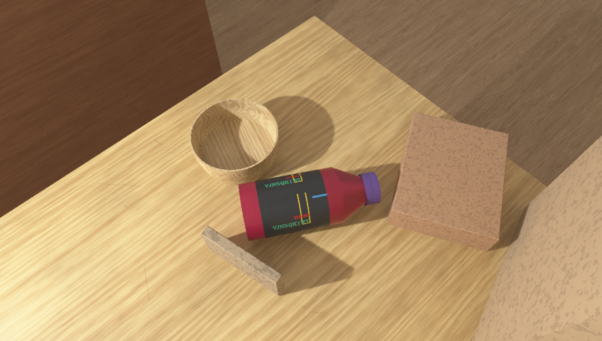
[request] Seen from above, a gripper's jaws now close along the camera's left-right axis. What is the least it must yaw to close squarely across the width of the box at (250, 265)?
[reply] About 56°
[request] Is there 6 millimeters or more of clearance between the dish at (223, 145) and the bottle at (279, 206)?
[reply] Yes
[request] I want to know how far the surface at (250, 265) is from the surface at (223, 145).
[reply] About 147 millimeters
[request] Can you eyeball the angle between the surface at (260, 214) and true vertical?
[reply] About 56°
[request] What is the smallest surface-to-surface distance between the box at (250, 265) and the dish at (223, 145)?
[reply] About 56 millimeters
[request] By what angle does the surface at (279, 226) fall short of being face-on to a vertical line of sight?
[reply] About 67°
